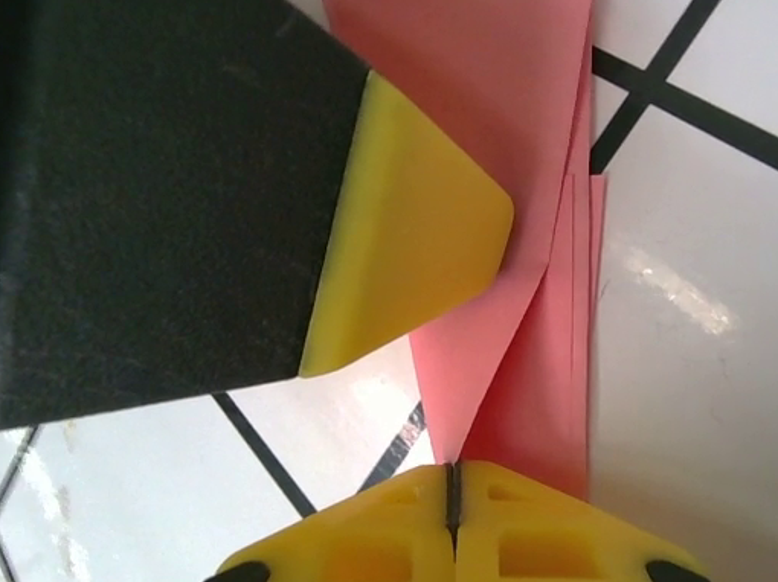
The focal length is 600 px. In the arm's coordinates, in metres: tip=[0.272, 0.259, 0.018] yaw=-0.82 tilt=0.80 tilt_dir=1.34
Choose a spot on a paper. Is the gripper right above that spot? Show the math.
Paper: pixel (464, 0)
Going straight down, the gripper lands at: (484, 489)
Error right in the picture ≈ 0.002 m
Error up in the picture ≈ 0.087 m
Picture right, in the arm's axes = (cos(yaw), sin(yaw)) = (cos(-0.82), sin(-0.82)) = (0.682, -0.731)
Picture up, in the arm's axes = (-sin(yaw), cos(yaw)) = (0.731, 0.682)
Move = error right × picture right + error up × picture up = 0.002 × (0.682, -0.731) + 0.087 × (0.731, 0.682) = (0.065, 0.058) m
New position = tip + move = (0.272, 0.259) + (0.065, 0.058) = (0.337, 0.317) m
Length of the move = √(0.065² + 0.058²) = 0.087 m
Lined up (within 0.02 m)? 0.087 ≥ 0.02, so no
